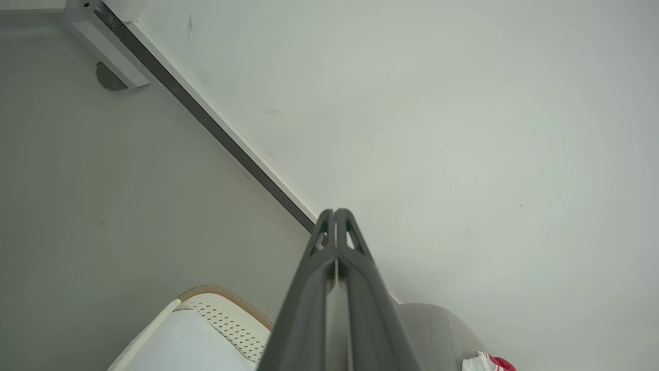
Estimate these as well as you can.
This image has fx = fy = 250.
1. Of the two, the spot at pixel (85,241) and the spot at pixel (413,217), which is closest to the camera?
spot at pixel (85,241)
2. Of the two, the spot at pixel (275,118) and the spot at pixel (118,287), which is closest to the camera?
spot at pixel (118,287)
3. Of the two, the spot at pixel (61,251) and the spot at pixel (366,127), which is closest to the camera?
spot at pixel (61,251)
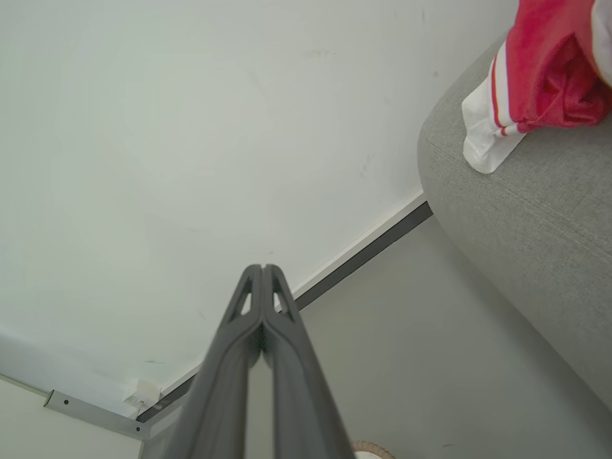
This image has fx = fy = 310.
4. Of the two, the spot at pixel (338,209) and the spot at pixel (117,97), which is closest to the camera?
spot at pixel (117,97)
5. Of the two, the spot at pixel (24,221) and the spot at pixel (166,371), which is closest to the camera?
spot at pixel (24,221)
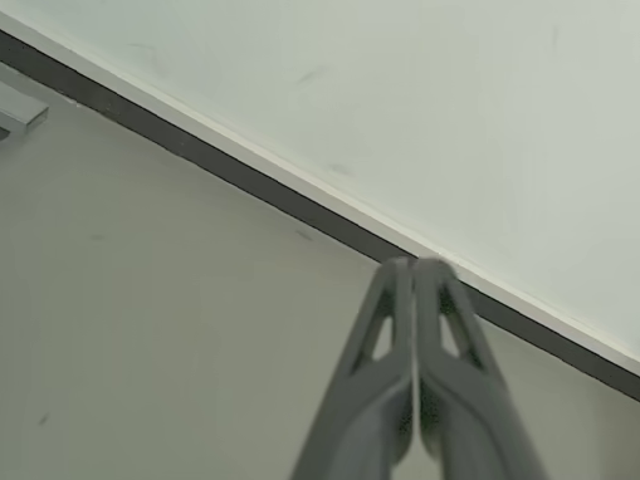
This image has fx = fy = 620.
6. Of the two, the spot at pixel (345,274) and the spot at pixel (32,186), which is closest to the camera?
spot at pixel (32,186)
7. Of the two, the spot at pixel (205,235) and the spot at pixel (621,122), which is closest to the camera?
spot at pixel (621,122)
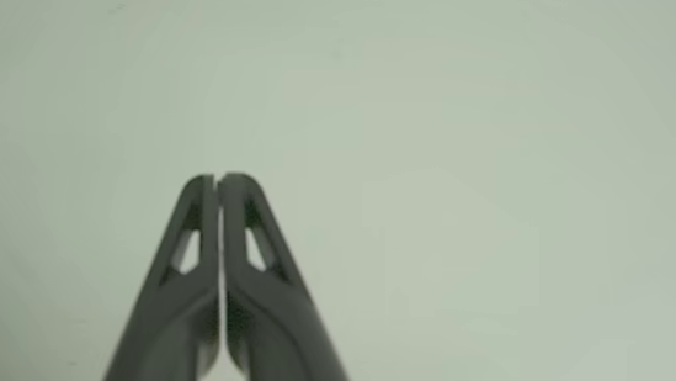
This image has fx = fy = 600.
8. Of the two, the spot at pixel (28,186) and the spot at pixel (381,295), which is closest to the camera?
spot at pixel (28,186)
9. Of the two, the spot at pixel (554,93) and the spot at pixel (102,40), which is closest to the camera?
spot at pixel (102,40)
